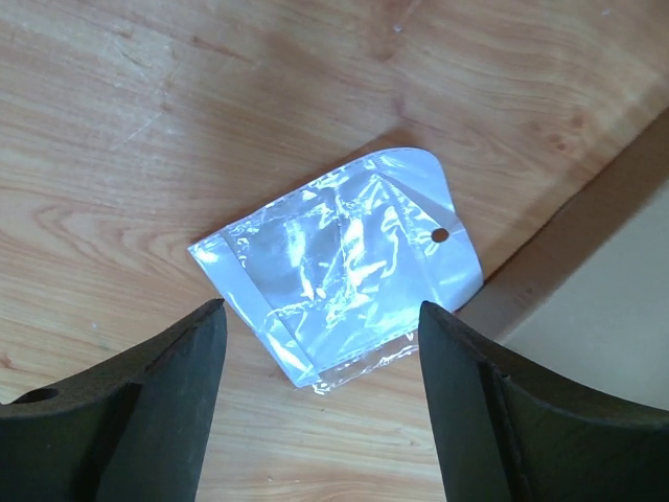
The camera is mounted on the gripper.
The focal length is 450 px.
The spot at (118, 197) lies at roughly 17.5 centimeters from the camera.
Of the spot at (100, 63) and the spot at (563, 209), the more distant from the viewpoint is the spot at (563, 209).
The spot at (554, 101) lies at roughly 18.4 centimeters from the camera.
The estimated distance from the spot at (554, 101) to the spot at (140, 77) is 15.9 centimeters.
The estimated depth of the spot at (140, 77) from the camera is 15.6 centimeters.
